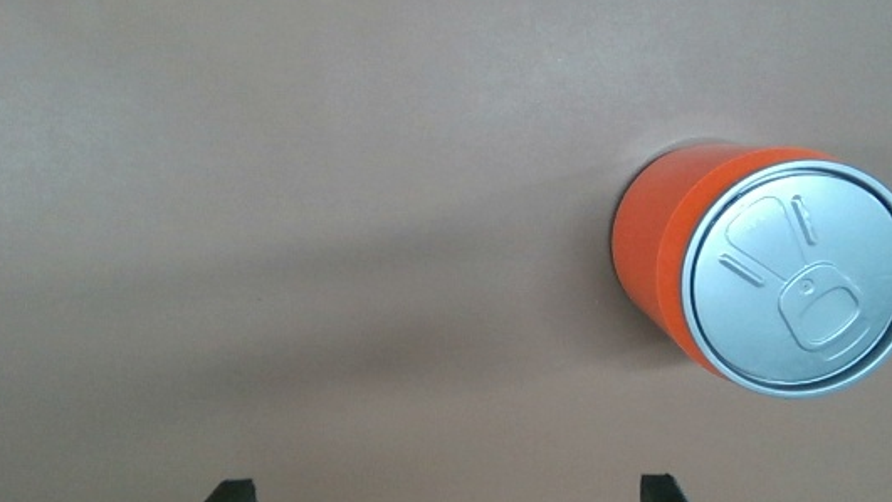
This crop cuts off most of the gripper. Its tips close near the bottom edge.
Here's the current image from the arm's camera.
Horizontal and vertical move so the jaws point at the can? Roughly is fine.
The offset is 203 mm right and 21 mm up.
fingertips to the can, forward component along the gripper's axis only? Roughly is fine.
I'd say 273 mm.
